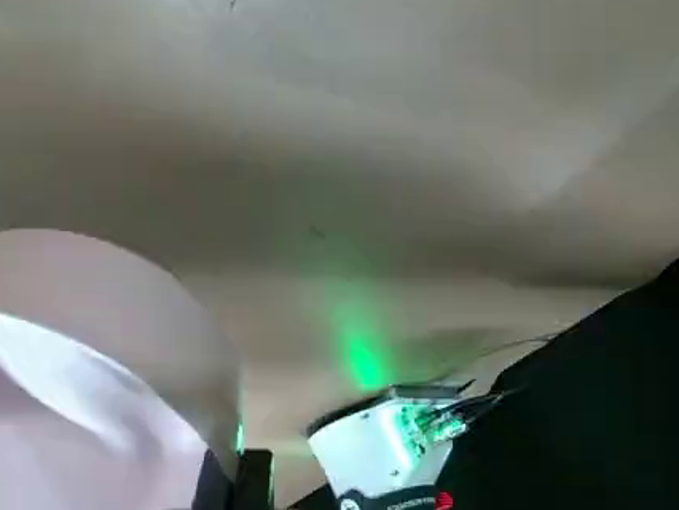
When you look at this photo, can you tell me which of the two, the surface at (392, 391) or the surface at (109, 273), is positioned farther away from the camera that took it? -> the surface at (392, 391)
what depth is the surface at (42, 112) at
In millimeters, please. No need to be exact. -> around 264 mm
What is the distance between the camera and the surface at (351, 83)? In millimeters, please. No need to be exact. -> around 317 mm
From this vantage point, how far off is the surface at (133, 64)? In millimeters, please. No need to be exact. -> around 261 mm
Less than 400 mm from the camera: is that where the surface at (333, 426) is? -> nope
